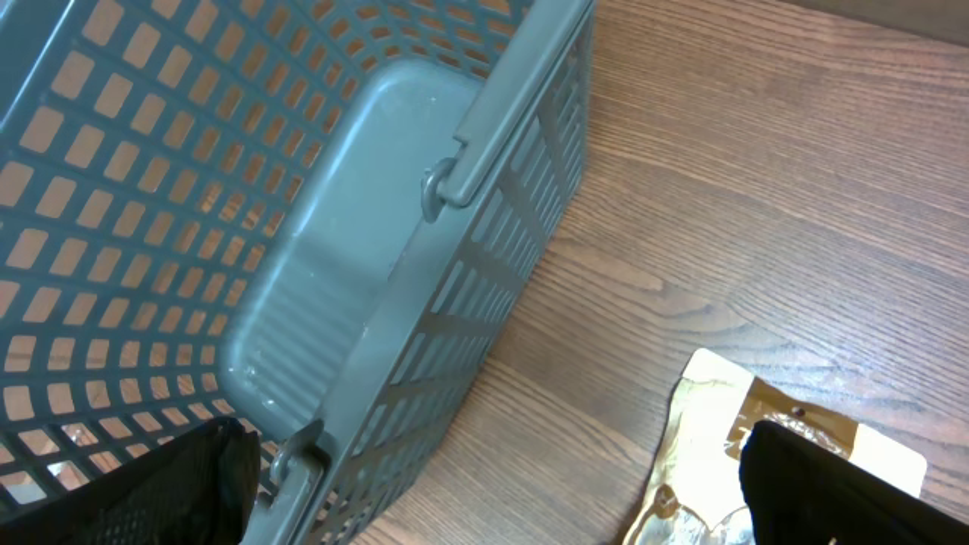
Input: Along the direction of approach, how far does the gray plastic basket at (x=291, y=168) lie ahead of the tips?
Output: 36.4 cm along the approach axis.
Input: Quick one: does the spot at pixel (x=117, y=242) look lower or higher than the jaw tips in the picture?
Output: The spot at pixel (x=117, y=242) is higher in the picture.
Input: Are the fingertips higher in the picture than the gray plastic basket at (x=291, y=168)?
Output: No.
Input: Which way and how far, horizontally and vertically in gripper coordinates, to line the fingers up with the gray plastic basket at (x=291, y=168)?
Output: Go 17.5 cm left and 3.6 cm down.
